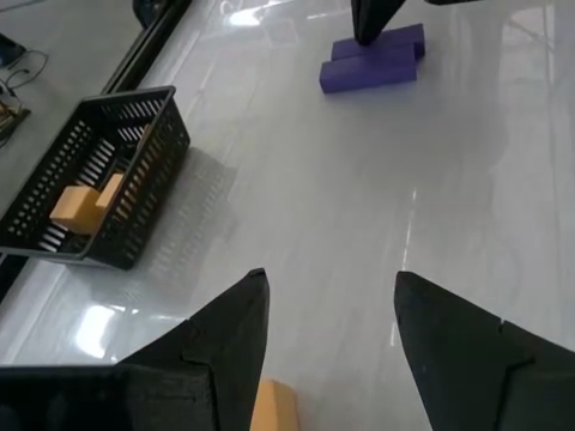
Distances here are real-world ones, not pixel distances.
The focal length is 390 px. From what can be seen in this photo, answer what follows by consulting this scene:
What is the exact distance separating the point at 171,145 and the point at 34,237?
132 mm

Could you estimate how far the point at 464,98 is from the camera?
275 millimetres

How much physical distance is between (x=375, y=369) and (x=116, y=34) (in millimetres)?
3222

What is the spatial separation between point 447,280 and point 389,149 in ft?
0.346

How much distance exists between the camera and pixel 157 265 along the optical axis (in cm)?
29.3

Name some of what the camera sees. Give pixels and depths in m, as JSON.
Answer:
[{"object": "black basket", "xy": [157, 144], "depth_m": 0.305}, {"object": "orange block", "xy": [274, 407], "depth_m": 0.180}]

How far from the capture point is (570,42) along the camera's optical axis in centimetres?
26.9

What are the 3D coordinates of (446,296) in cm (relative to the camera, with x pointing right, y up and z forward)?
(3.6, -1.8, 8.6)

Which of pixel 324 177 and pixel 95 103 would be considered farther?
pixel 95 103

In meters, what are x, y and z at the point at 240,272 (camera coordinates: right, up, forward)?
(-0.032, -0.038, 0.263)

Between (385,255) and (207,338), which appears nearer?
(207,338)

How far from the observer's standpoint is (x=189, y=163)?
34.2cm

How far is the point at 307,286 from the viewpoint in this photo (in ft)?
0.788

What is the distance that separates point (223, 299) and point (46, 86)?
3.286 meters

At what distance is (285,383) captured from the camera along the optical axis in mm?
213

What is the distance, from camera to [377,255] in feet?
0.768

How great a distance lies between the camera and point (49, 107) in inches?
100.71

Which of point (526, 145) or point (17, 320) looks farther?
point (17, 320)
